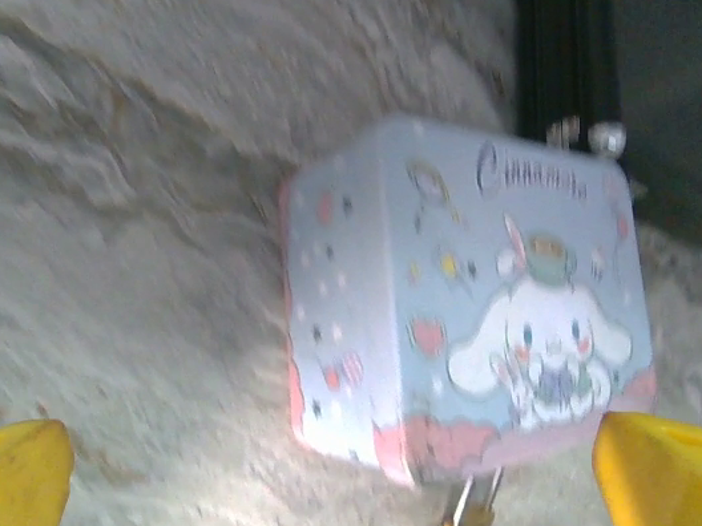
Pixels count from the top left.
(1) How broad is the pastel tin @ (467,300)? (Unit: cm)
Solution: 12.8cm
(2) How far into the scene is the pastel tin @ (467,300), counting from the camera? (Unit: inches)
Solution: 7.6in
